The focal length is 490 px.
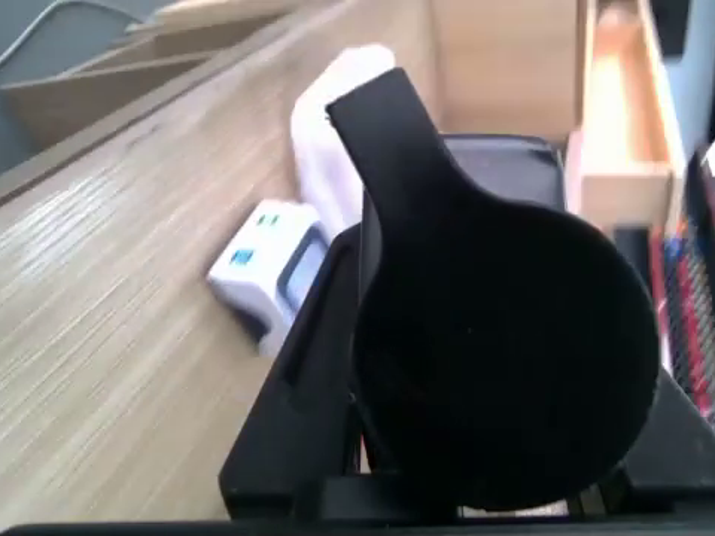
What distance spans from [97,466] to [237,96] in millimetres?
296

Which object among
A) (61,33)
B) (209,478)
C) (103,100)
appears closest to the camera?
(209,478)

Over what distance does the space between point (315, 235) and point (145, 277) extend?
0.463 feet

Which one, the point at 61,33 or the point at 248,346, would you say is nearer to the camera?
the point at 248,346

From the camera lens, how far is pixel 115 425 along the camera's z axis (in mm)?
328

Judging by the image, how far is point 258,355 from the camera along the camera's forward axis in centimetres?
45.7

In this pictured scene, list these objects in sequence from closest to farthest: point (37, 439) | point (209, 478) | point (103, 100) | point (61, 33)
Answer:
1. point (37, 439)
2. point (209, 478)
3. point (103, 100)
4. point (61, 33)

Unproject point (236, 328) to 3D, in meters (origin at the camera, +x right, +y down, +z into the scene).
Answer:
(-0.103, 0.052, 0.429)

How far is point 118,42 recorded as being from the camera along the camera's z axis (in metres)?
1.137

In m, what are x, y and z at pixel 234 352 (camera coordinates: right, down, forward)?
(-0.105, 0.072, 0.428)

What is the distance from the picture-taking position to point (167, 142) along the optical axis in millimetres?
356

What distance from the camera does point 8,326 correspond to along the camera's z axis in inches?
10.61

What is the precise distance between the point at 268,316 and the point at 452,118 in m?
0.693

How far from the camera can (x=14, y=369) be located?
0.273 m

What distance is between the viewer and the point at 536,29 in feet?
2.618

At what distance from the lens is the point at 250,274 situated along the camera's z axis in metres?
0.378

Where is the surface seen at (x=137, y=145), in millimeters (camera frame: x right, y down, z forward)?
(-145, -82, 334)

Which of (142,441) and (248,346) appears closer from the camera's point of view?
(142,441)

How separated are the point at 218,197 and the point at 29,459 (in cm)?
21.5

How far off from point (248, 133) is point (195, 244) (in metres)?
0.116

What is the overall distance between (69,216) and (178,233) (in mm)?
80

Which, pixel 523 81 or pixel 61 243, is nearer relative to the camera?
pixel 61 243

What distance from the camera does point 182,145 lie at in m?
0.369
